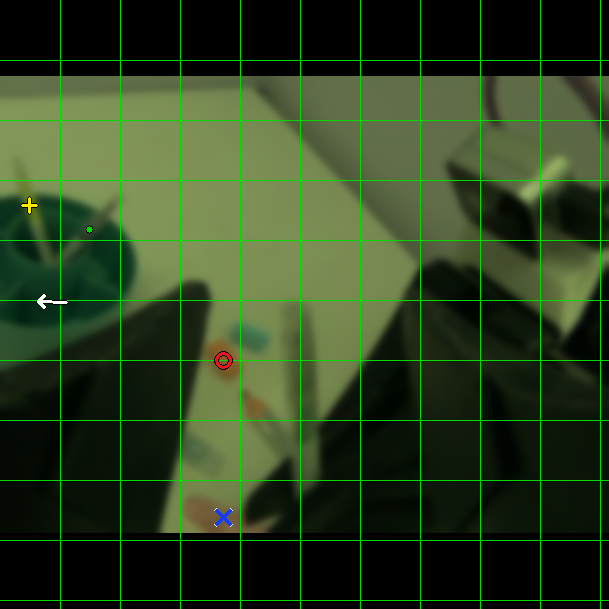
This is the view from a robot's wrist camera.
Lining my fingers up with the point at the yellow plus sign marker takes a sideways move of 9.1in left.
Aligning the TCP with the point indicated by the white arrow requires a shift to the left.
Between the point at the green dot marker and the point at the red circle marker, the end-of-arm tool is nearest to the point at the green dot marker.
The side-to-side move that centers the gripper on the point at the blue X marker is 3.2in left.
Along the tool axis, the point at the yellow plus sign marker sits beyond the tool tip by 7.5in.
